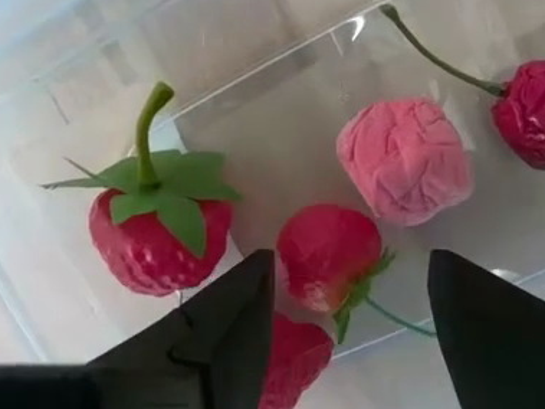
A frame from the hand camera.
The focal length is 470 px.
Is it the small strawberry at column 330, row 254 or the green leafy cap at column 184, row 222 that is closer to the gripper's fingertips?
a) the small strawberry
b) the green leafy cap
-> a
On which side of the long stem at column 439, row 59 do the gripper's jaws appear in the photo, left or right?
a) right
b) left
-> b
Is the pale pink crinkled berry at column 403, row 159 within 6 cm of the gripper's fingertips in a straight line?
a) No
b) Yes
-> b
